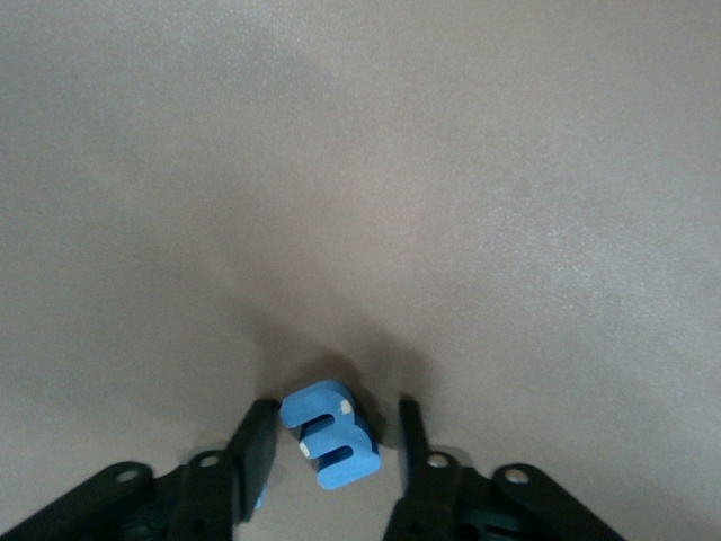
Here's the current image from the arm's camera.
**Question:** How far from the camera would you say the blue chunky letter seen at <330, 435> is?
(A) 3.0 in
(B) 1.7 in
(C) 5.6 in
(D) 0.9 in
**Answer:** C

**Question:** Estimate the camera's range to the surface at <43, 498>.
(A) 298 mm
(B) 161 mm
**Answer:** B

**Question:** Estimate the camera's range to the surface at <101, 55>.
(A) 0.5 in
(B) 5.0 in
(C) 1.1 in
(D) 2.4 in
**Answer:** B

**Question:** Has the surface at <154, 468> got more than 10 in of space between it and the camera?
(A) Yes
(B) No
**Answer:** B

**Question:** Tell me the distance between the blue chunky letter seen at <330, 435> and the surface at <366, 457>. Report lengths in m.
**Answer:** 0.015 m

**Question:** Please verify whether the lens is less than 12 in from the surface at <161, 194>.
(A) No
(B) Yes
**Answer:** B

